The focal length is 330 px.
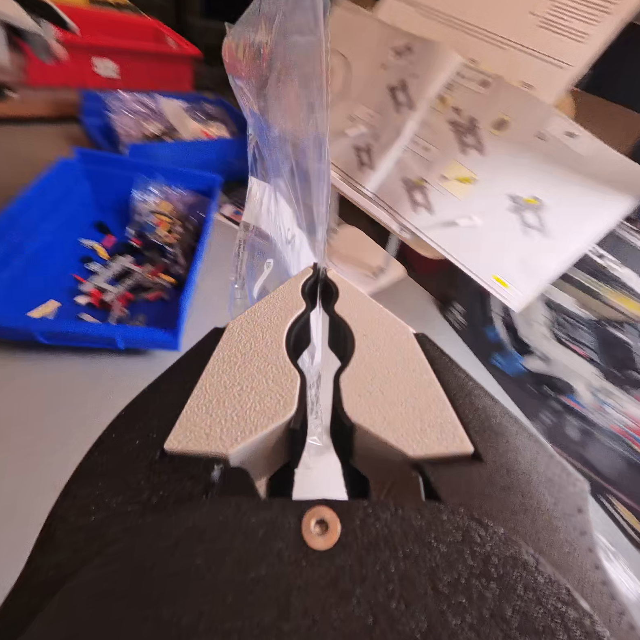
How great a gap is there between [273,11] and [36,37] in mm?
391

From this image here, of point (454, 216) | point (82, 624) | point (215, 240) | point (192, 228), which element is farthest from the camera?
point (215, 240)

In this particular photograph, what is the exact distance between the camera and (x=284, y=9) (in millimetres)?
91

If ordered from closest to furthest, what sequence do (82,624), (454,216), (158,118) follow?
1. (82,624)
2. (454,216)
3. (158,118)

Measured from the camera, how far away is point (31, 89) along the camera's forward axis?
65.7cm

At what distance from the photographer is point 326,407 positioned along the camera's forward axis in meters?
0.42

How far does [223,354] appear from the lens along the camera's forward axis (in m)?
0.09

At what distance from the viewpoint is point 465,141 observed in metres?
0.38

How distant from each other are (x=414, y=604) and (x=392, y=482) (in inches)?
0.70

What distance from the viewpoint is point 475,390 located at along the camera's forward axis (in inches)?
3.07

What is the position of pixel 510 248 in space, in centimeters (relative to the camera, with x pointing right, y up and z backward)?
(23.2, 9.0, -39.1)

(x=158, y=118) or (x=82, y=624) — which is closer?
(x=82, y=624)

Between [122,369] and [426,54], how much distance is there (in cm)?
53.2

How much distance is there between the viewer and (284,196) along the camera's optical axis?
0.418 ft

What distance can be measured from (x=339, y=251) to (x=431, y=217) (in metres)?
0.24

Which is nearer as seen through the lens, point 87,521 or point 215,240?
point 87,521

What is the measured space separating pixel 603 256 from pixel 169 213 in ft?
1.94

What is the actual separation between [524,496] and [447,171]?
1.368ft

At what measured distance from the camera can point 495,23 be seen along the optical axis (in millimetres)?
364

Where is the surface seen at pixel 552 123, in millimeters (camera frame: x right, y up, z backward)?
(255, 218, -342)

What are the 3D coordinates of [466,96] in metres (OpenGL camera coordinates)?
(0.178, 0.275, -0.377)

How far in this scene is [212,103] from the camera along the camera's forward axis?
729 millimetres
